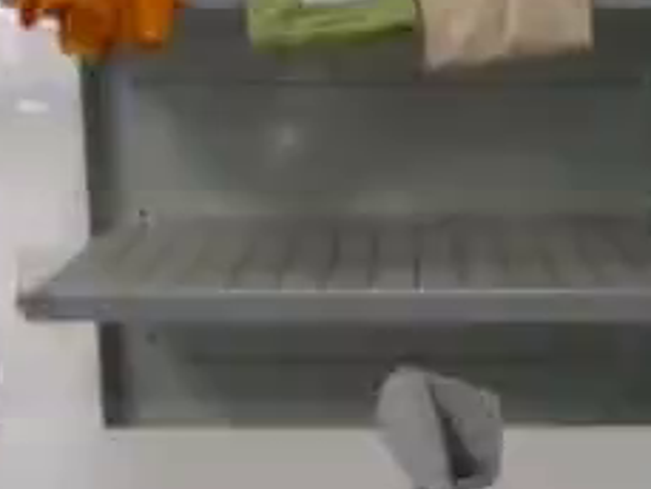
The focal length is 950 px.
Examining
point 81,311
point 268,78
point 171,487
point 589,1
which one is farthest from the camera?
point 268,78

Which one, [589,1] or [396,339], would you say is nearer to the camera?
[589,1]

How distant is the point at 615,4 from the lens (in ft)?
3.457

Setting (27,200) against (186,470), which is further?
(27,200)

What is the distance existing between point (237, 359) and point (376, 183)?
1.200 feet

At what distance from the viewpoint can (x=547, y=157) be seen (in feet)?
4.740

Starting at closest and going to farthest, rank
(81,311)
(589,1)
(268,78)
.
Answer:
(589,1), (81,311), (268,78)

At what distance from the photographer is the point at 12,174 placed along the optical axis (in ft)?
5.139

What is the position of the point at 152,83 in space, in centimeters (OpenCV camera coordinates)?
(-25.8, -24.0, 149.0)

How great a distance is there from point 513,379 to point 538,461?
0.981 meters

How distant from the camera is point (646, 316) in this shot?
3.594ft

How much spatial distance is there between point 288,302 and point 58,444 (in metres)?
0.560

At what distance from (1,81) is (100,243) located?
1.136 feet

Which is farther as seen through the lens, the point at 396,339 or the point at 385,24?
the point at 396,339

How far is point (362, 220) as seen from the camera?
1.463m

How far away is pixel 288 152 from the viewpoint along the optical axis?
1.488m

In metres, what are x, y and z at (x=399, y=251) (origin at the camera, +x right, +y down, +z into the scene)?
(0.104, 0.011, 1.293)

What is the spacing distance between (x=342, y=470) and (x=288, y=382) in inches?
39.96

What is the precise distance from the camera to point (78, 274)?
1237 millimetres

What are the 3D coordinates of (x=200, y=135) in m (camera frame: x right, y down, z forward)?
(-0.188, -0.165, 1.497)

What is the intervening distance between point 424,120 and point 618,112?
29.5 cm

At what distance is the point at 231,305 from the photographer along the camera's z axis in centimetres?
113.9

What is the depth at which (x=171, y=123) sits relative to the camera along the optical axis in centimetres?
149.9
